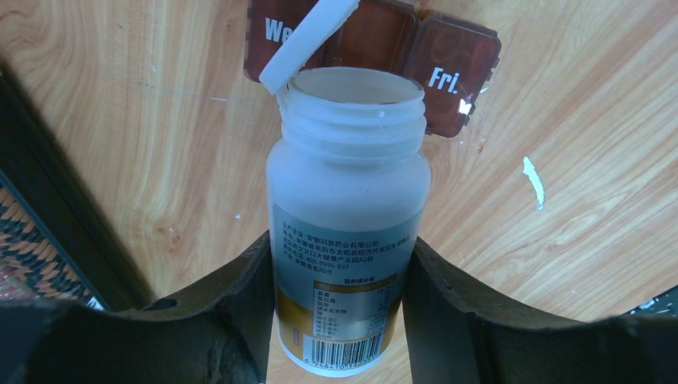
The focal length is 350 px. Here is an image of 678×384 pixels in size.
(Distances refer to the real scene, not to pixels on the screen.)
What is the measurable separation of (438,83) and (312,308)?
3.43 inches

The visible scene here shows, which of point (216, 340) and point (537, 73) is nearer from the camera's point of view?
point (216, 340)

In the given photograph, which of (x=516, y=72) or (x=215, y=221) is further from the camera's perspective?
(x=215, y=221)

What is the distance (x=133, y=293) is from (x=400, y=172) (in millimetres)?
238

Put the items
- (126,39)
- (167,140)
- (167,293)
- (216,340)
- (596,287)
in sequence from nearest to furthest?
1. (216,340)
2. (126,39)
3. (167,140)
4. (596,287)
5. (167,293)

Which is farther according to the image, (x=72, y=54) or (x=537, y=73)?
(x=72, y=54)

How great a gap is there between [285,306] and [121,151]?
140mm

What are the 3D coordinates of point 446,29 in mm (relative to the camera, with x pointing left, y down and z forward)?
(-33, -54, 111)

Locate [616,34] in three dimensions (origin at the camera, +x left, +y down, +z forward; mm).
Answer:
(-99, -59, 125)

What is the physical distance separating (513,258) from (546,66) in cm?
10.7

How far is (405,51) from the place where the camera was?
11.9cm

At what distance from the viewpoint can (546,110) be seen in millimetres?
145

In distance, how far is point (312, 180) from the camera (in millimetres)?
86

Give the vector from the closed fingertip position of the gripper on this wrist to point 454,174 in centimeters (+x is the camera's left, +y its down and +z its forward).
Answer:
(-5.5, -2.8, 1.9)

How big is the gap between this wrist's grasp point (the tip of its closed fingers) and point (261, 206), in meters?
0.068

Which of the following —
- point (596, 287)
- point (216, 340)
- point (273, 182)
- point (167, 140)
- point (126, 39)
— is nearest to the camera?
point (216, 340)

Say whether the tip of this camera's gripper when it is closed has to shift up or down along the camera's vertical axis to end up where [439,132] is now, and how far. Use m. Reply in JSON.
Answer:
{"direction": "up", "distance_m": 0.042}

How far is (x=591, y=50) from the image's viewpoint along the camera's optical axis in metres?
0.129

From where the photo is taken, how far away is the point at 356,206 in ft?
0.284

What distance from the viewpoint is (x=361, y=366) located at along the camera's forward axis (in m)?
0.125

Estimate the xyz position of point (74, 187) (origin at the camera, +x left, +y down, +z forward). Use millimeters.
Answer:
(158, -5, 200)

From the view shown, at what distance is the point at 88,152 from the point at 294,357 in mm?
165

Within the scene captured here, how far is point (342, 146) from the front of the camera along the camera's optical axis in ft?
0.268

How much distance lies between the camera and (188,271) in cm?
24.5

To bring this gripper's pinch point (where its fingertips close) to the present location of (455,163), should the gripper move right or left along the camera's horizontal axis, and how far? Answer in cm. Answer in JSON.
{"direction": "right", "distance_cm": 5.4}

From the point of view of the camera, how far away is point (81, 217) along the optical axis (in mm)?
202
